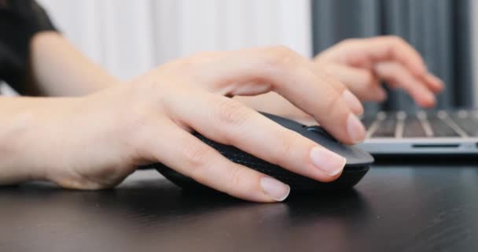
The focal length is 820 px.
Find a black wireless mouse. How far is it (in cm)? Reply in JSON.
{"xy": [282, 174], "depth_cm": 36.4}
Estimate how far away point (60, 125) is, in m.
0.413
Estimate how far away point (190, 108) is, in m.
0.374
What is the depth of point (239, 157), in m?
0.373
